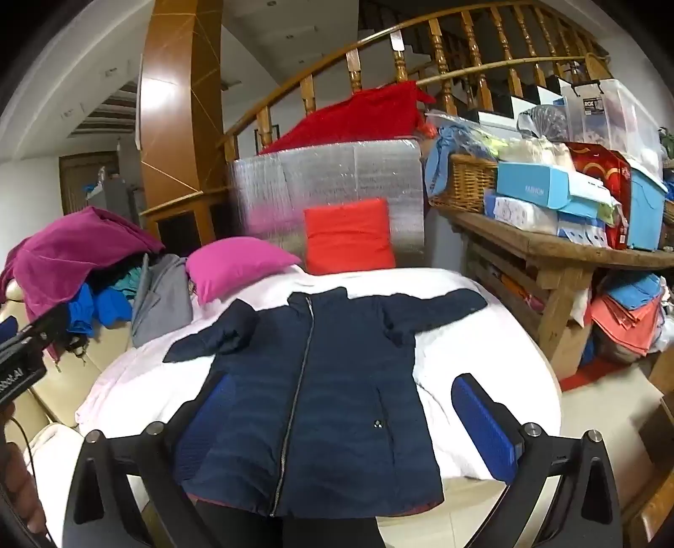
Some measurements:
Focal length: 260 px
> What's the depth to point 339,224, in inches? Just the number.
47.5
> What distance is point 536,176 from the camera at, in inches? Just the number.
19.0
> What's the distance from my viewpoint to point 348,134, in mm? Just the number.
1097
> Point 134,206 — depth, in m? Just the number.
3.437
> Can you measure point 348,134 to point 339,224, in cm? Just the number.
46.8
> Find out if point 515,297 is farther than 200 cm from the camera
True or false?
false
